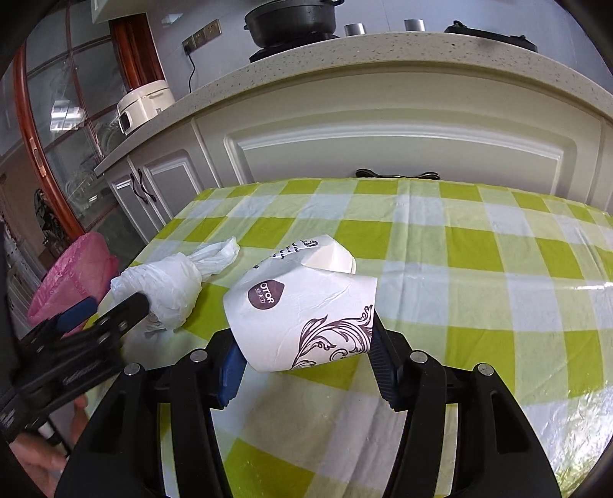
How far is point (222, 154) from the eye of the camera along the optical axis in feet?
1.380

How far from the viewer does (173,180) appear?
54.3cm

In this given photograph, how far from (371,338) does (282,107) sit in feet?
1.121

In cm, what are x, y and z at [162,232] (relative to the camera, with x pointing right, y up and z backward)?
(-25.9, 3.6, -36.3)

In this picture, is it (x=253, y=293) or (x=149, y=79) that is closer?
(x=253, y=293)

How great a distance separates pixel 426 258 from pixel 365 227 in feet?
0.243

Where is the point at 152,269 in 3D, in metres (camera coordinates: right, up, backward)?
(-0.134, -0.014, -0.173)

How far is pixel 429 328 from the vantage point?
0.465ft

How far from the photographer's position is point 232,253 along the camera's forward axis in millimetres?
244

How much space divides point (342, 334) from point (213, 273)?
18.1cm

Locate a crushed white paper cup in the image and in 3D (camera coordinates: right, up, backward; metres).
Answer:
(306, 306), at (-0.001, -0.021, -0.092)

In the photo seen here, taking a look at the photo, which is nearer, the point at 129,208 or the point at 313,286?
the point at 313,286

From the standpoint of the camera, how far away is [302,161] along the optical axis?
371 millimetres

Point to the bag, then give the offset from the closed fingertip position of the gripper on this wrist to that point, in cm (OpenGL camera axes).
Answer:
[168,283], offset (-12.0, 1.1, -4.6)

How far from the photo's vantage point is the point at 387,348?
0.274 feet

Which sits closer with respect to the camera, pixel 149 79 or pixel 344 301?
pixel 344 301

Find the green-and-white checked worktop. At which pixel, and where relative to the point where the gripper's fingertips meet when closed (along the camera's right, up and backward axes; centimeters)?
(478, 268), offset (14.4, 2.4, -3.4)

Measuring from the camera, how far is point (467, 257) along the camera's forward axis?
17.4cm

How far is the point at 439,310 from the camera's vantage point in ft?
0.490

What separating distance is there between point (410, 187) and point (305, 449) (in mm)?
294
